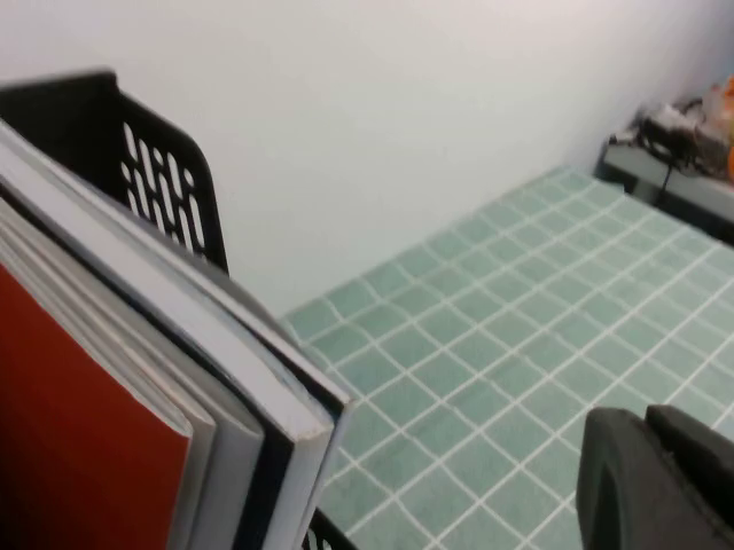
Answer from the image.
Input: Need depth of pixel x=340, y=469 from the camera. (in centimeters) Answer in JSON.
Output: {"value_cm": 54.3}
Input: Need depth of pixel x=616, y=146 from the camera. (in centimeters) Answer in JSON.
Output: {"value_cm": 108.4}
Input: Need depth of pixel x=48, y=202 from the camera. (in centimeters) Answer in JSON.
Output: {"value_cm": 28.0}
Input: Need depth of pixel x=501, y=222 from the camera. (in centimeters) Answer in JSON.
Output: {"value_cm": 89.1}
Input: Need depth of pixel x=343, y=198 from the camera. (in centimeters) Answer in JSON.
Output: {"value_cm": 69.8}
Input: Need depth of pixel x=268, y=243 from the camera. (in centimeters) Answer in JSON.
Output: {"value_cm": 65.4}
